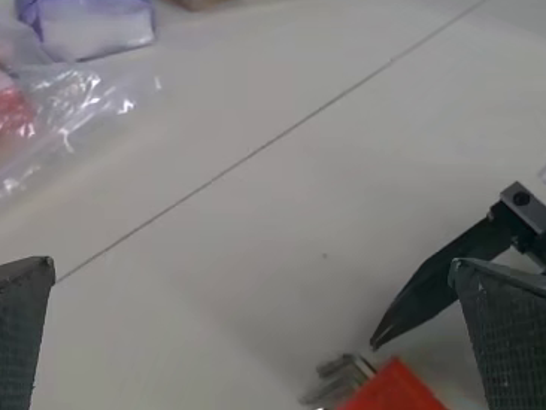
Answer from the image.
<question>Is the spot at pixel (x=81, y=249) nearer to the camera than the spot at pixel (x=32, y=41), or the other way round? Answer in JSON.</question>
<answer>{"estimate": "spot at pixel (x=81, y=249)"}</answer>
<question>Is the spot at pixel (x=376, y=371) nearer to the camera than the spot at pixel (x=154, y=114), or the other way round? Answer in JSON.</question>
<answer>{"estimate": "spot at pixel (x=376, y=371)"}</answer>
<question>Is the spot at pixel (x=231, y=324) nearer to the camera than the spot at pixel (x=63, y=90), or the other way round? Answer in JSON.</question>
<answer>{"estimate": "spot at pixel (x=231, y=324)"}</answer>
